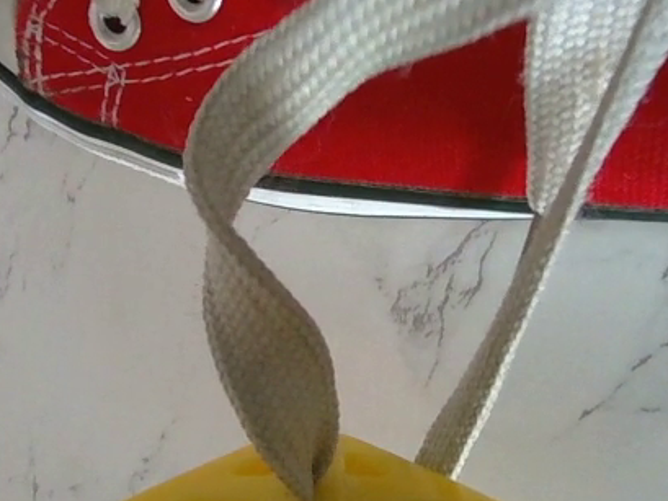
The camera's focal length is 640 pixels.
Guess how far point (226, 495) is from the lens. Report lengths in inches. Approximately 3 in.
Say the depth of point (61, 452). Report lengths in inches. I'd estimate 7 in.
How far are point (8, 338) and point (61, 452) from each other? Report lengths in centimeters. They're about 4 cm apart.
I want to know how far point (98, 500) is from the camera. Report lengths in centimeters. About 17 cm from the camera.
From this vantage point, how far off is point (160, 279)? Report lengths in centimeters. It's 15 cm away.
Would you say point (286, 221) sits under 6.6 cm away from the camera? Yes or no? no
